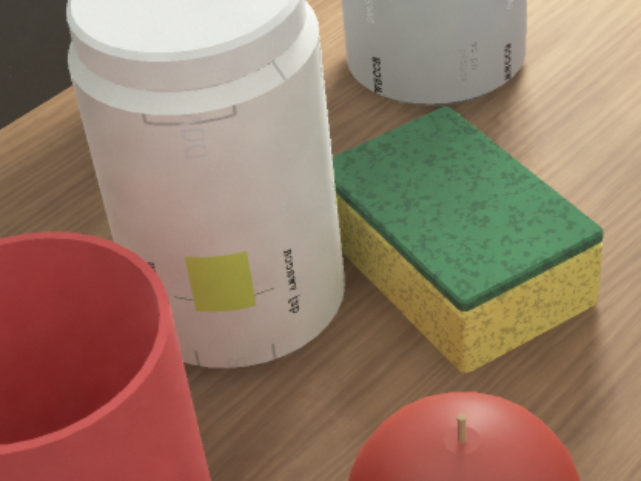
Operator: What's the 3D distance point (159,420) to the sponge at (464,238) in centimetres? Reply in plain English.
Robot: Roughly 16.9 cm.
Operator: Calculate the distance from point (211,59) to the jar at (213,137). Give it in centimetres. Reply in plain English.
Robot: I get 2.8 cm.
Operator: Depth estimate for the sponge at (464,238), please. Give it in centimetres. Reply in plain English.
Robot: Around 49.5 cm.
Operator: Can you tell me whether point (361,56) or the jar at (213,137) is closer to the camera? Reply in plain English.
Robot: The jar at (213,137) is closest.
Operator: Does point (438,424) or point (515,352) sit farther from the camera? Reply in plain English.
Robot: Point (515,352) lies farther out.
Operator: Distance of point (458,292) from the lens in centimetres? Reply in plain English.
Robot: Estimated at 47.3 cm.
